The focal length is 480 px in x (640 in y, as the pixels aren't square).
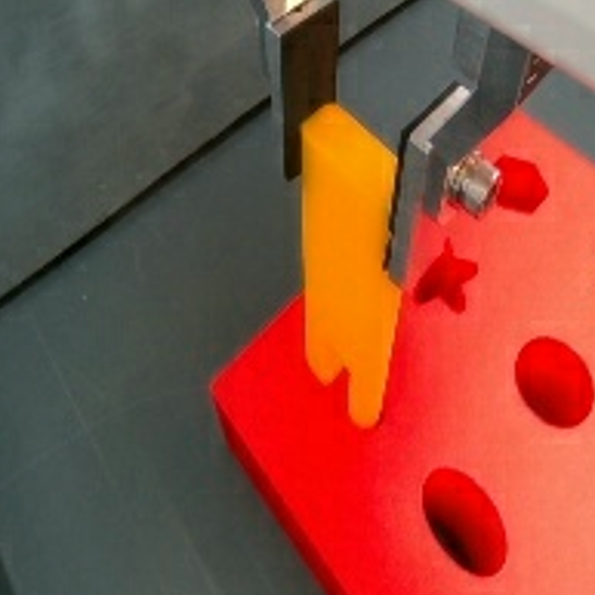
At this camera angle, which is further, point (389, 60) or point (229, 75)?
point (389, 60)

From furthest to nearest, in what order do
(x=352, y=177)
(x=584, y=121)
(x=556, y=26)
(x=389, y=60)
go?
(x=389, y=60)
(x=584, y=121)
(x=352, y=177)
(x=556, y=26)

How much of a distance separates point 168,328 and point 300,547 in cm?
13.3

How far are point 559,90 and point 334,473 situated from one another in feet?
1.05

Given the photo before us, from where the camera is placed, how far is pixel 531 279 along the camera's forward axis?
0.791ft

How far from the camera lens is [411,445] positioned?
0.21 meters

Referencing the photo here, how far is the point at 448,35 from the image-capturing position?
0.42m

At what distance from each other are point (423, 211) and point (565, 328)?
152mm

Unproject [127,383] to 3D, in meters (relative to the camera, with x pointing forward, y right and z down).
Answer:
(0.284, -0.098, 0.038)

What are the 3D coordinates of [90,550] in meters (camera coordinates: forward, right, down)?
(0.244, -0.102, 0.094)

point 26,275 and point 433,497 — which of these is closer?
point 433,497

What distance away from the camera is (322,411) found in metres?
0.22

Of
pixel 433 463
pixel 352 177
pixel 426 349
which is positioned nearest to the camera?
pixel 352 177

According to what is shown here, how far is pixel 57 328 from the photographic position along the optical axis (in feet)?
0.99

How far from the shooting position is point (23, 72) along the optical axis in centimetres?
30.2

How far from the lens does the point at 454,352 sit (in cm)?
22.5

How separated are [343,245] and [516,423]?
4.35 inches

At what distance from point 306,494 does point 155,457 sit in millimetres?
102

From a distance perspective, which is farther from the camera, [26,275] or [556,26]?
[26,275]

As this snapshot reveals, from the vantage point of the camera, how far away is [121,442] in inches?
10.55

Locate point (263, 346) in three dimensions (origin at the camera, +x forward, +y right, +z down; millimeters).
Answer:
(233, -16, 18)

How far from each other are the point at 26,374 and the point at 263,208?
0.17 metres

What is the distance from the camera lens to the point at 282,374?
0.23 metres
